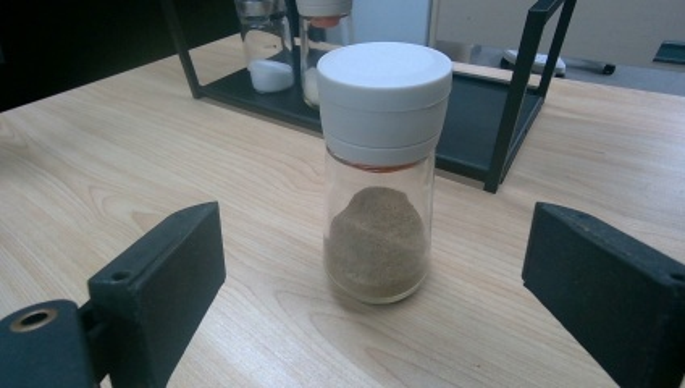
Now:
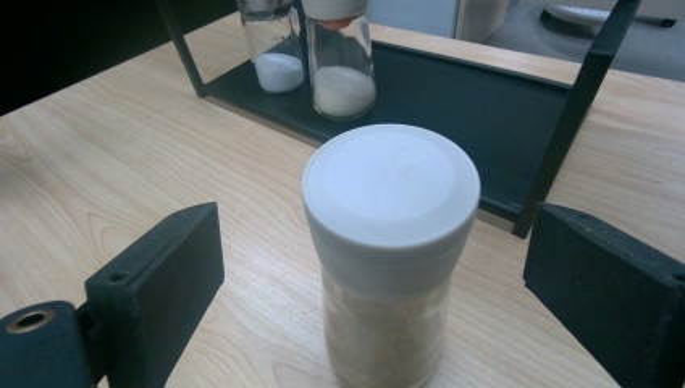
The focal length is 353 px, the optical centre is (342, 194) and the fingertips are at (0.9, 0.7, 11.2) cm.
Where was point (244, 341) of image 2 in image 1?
[247, 276]
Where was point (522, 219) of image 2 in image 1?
[489, 177]
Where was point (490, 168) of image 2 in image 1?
[459, 142]
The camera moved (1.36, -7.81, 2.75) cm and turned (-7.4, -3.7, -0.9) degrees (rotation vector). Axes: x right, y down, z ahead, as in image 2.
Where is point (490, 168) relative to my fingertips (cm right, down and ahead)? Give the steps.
Match in image 1: (459, 142)
Lens distortion: small
Corrected for the turn = (459, 142) rotated by (7.4, 3.7, 0.9) degrees = (490, 94)
Disparity in y = 94 − 168 = -74 px
Pixels from centre = 94 − 194 = -100 px
Depth = (focal length × move down − pixels from centre × move ahead) ÷ disparity = (353 × (-7.81) − (-100) × 2.75) ÷ (-74) = (-2756.93 − (-275)) ÷ (-74) = -2481.93 ÷ (-74) = 33.5 cm
Right of the camera ≈ 14.2 cm
Down from the camera ≈ -2.4 cm
From the fingertips = (right, down, depth) − fingertips = (14.2, -2.4, 33.5) − (0.9, 0.7, 11.2) = (13.3, -3.1, 22.3) cm
If I closed now, would that point be between the fingertips? no
